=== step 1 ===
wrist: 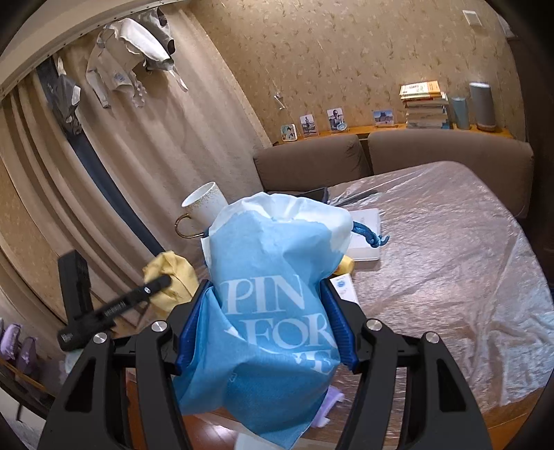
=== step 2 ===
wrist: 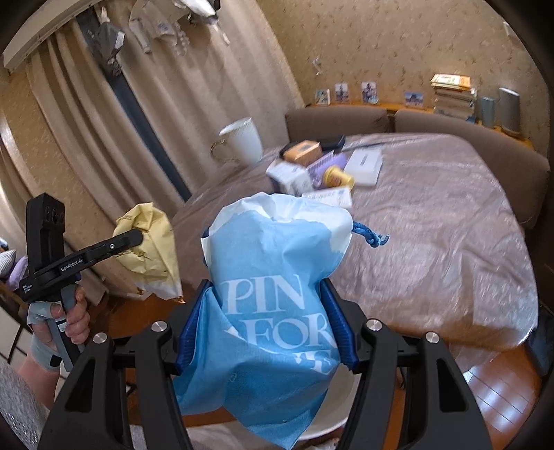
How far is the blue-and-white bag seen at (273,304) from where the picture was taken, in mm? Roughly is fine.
81
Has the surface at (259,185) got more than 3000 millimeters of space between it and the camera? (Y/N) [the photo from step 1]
N.
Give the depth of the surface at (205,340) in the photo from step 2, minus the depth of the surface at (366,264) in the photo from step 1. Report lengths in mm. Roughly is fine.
-170
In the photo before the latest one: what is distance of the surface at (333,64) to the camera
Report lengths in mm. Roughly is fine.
949
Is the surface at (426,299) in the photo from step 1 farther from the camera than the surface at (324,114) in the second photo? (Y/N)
N.
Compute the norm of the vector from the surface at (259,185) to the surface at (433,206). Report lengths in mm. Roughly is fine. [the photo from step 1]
1607
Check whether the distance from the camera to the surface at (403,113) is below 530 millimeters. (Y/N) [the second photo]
N.
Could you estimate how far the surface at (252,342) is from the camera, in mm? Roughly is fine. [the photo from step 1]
70
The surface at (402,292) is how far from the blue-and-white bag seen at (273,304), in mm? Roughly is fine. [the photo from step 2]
159
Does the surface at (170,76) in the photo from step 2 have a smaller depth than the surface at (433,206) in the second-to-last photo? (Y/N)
N.
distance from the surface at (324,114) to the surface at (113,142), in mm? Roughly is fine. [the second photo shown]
1422
